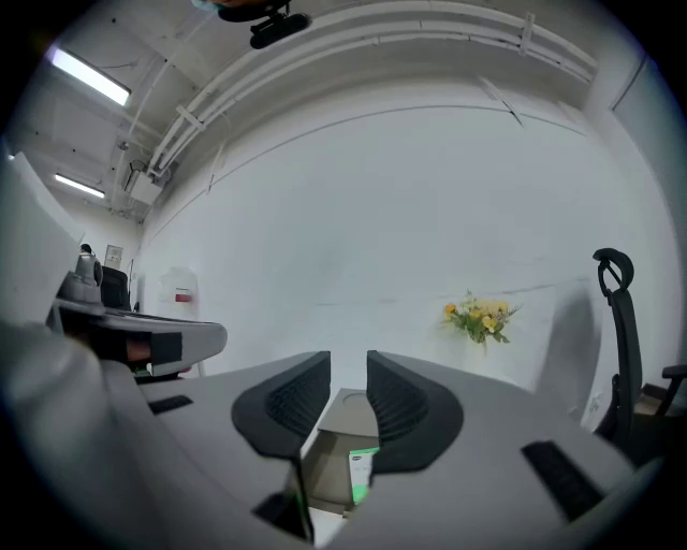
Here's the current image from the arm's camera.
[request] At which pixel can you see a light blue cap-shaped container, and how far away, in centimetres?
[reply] not in view
